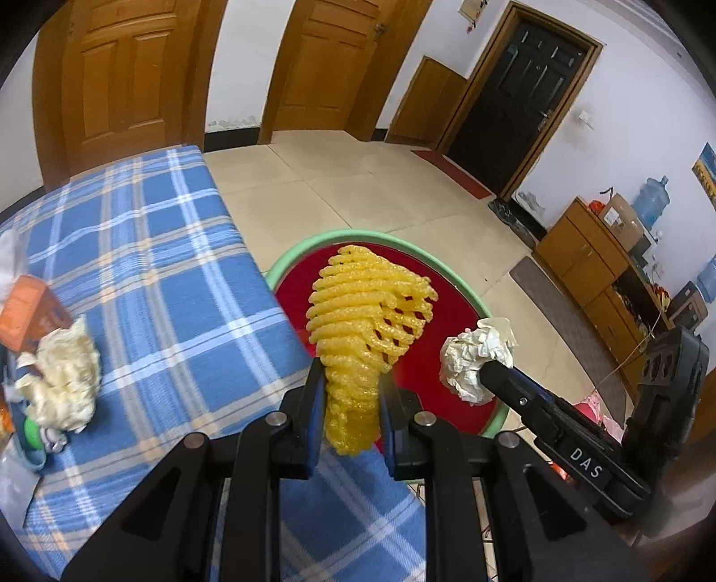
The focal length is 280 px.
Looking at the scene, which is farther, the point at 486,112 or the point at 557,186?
the point at 486,112

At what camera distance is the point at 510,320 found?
1.172 metres

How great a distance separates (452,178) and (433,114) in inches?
27.79

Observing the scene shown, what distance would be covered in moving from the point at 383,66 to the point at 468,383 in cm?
221.7

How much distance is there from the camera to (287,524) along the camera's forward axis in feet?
0.340

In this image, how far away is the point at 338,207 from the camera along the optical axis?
126.4cm

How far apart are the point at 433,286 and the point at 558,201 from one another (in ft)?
7.682

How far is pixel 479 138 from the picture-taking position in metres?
2.178

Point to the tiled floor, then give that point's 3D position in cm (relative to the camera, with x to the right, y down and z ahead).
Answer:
(381, 188), at (15.4, -63.1, 152.7)

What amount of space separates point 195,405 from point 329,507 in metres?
0.093

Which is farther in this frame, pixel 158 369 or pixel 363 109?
pixel 363 109

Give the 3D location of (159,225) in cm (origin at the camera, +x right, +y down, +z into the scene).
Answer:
(-16.6, -6.0, 18.6)

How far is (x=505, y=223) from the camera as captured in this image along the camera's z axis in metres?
1.900

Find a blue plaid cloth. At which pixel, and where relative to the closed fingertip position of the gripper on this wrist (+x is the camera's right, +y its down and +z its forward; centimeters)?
[170, 287], offset (-12.8, -4.1, 3.1)

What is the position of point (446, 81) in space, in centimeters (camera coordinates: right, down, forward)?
(81.9, -190.8, 179.3)

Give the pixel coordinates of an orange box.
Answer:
(29, 314)

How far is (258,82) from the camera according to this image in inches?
42.90

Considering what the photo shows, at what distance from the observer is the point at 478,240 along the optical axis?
1.538m

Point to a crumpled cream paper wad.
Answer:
(63, 381)

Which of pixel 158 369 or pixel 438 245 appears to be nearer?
pixel 158 369

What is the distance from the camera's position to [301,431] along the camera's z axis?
7.1 centimetres
